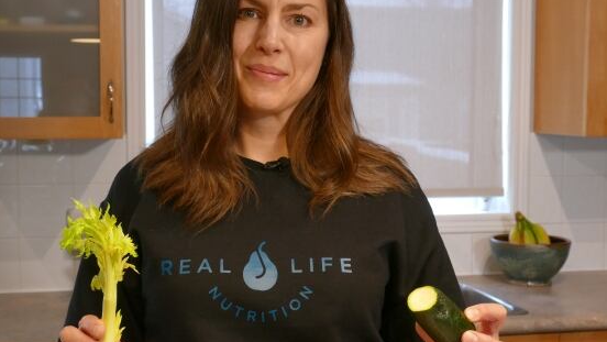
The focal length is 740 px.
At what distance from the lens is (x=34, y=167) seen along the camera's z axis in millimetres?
2368

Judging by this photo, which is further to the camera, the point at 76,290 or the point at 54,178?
the point at 54,178

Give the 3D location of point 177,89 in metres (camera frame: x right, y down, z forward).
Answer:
(-0.24, -0.15, 1.38)

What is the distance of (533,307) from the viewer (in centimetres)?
221

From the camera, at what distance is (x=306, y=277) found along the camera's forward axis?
1249mm

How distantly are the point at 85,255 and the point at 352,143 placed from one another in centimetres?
54

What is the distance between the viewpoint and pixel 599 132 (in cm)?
238

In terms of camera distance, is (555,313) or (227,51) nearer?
(227,51)

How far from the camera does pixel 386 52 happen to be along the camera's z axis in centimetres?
258

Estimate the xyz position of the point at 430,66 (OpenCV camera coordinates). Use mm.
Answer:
(447, -369, 2621)

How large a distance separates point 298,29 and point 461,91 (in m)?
1.45

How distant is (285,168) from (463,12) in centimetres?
151

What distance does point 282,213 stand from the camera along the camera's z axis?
4.28 ft

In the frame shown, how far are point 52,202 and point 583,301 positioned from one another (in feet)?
5.55

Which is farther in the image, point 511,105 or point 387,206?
point 511,105

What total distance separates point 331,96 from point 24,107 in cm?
109

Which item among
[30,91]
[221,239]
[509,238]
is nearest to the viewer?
[221,239]

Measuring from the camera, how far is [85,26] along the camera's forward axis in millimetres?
2106

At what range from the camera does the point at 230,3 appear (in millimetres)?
1296

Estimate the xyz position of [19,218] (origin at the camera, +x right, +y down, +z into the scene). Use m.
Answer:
(-0.92, 0.15, 2.37)

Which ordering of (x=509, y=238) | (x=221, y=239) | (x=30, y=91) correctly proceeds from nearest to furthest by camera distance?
(x=221, y=239), (x=30, y=91), (x=509, y=238)

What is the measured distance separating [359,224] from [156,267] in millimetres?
358

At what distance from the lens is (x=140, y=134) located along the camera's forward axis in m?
2.43
